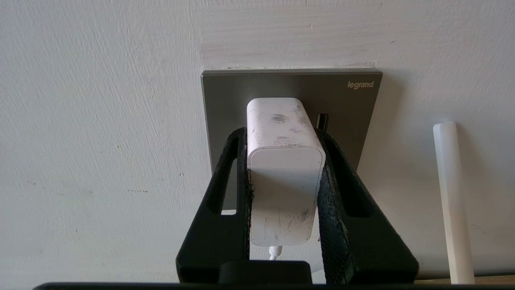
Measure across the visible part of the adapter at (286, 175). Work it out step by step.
Physical size ≈ 7.0 cm
Edges: (285, 98), (287, 245)
Size in the image = √((287 − 285)² + (245 − 98)²) = 147 px
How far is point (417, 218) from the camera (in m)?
0.190
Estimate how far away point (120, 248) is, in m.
0.200
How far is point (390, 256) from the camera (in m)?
0.067
